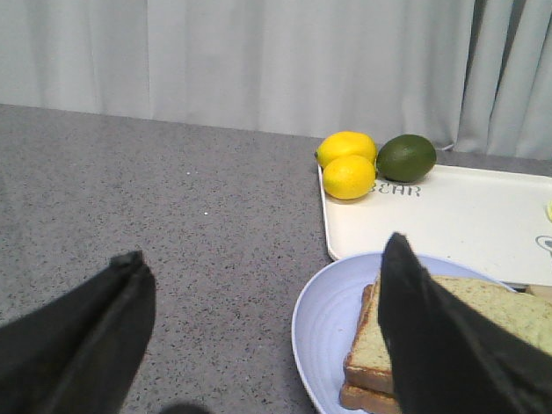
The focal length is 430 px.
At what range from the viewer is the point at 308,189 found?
583mm

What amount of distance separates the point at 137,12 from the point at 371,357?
59.1 centimetres

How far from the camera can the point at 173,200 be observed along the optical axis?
0.525 meters

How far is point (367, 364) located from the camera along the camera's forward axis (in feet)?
0.997

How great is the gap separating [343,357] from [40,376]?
306 mm

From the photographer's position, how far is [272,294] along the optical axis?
0.404 metres

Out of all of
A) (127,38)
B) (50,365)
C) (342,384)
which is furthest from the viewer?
(127,38)

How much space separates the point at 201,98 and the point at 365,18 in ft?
0.951

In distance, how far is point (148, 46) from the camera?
0.673 meters

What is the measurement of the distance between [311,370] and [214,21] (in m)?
0.538

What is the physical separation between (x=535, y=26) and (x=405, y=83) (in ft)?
0.659

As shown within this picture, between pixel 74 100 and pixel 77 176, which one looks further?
pixel 74 100

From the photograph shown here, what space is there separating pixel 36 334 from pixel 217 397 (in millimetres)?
266

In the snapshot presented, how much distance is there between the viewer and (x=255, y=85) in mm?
707

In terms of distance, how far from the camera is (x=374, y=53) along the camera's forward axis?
2.214 ft

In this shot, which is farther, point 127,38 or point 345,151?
point 127,38

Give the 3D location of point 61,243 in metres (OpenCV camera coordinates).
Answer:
(-0.215, 0.036, 0.439)

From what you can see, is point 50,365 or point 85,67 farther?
point 85,67

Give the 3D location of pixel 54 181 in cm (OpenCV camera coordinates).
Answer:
(-27.5, -3.2, 53.8)

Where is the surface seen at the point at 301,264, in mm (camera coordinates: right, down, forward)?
(27, 59, 445)

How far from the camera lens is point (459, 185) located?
2.088ft

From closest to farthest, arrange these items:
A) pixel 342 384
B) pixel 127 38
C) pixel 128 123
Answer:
pixel 342 384 < pixel 127 38 < pixel 128 123

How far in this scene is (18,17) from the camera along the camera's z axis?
2.162 ft
